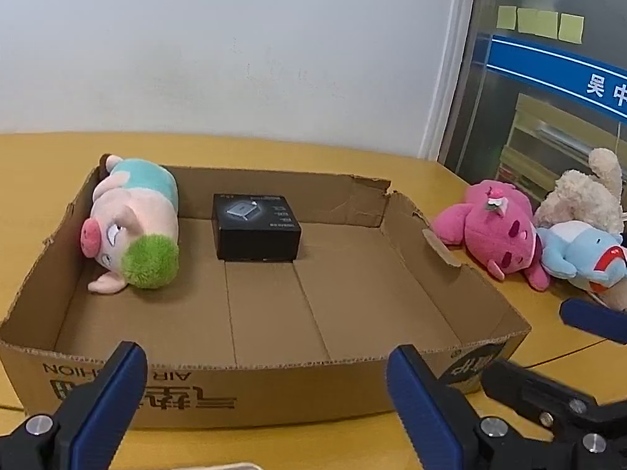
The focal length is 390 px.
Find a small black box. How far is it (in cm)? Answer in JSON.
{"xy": [257, 227], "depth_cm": 45.3}
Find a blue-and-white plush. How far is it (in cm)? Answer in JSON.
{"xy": [594, 262], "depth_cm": 42.9}
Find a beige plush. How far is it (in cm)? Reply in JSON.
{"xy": [582, 194], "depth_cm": 49.6}
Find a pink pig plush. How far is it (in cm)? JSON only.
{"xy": [133, 234], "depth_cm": 35.0}
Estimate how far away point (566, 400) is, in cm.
9.6
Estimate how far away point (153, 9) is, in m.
0.750
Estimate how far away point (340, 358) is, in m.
0.349
